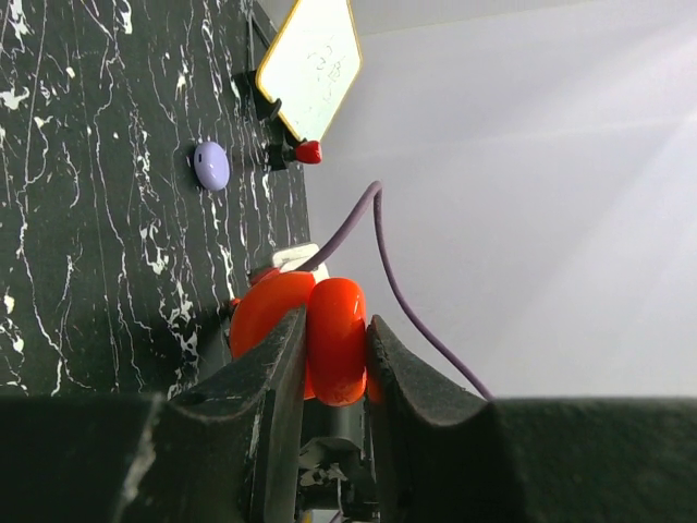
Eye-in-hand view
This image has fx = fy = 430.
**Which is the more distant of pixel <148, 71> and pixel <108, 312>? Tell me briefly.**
I think pixel <148, 71>.

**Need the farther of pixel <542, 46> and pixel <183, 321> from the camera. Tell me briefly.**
Farther: pixel <542, 46>

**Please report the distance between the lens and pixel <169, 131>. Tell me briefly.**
About 38.1cm.

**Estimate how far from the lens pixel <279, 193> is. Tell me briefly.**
I'd estimate 68.7cm.

